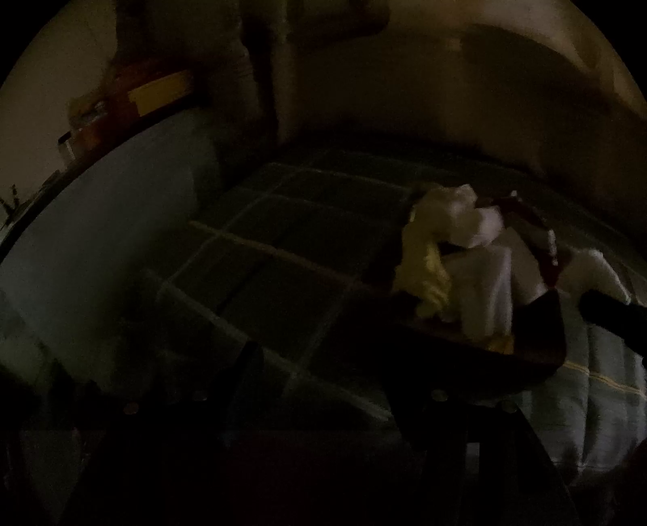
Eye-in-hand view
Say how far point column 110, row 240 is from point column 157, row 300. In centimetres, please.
I'd say 49.6 centimetres.
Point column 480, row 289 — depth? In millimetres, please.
Approximately 188 millimetres.
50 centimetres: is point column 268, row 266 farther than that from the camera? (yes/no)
No
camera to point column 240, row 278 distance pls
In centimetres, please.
Point column 240, row 278 sits about 29.0 centimetres away.
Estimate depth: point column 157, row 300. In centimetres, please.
That's 28.4 centimetres.
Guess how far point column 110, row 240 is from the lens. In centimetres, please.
I'd say 53.5 centimetres.
